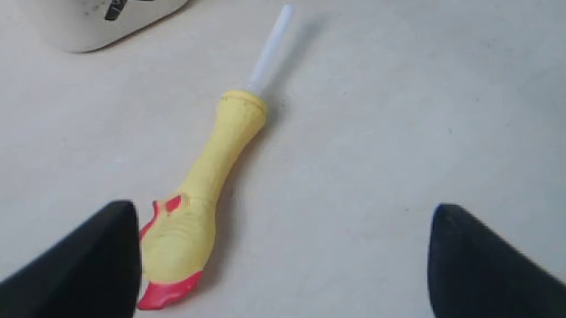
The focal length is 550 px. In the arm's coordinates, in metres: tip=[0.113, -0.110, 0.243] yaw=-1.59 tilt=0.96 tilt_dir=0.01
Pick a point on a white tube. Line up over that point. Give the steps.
White tube: pixel (280, 28)
Where the gripper would land: below the image
Offset right in the image ≈ -0.014 m
Offset up in the image ≈ 0.290 m
Image right, in the arm's axes = (cos(yaw), sin(yaw)) = (cos(-1.59), sin(-1.59)) = (-0.019, -1.000)
Image up, in the arm's axes = (-sin(yaw), cos(yaw)) = (1.000, -0.019)
Move = offset right * image right + offset up * image up = -0.014 * (-0.019, -1.000) + 0.290 * (1.000, -0.019) = (0.290, 0.008) m
Goal = tip + move = (0.113, -0.110) + (0.290, 0.008) = (0.403, -0.102) m
Length of the move = sqrt(0.290^2 + 0.008^2) = 0.290 m
Lined up before moving (within 0.02 m)? 0.290 >= 0.02, so no
